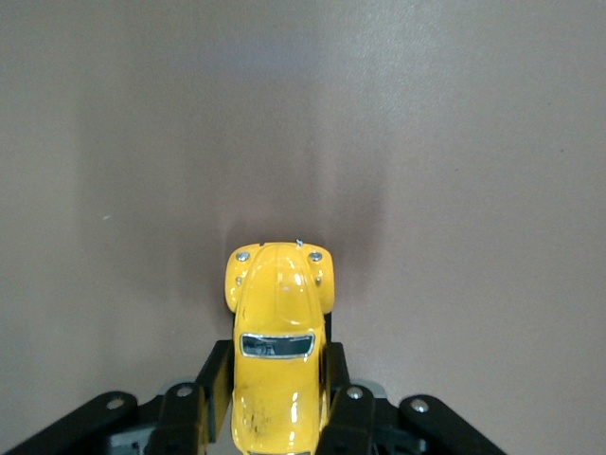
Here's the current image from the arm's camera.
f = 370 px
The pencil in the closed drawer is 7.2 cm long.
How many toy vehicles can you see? Just one
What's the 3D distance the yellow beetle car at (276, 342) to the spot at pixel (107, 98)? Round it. 13 cm.
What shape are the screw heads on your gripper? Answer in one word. Round
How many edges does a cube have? Twelve edges
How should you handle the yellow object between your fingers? Grip it gently by its sides so its paint isn't scratched and it doesn't roll away.
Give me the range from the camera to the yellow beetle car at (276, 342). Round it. 15 cm.
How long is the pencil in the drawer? 7.2 cm
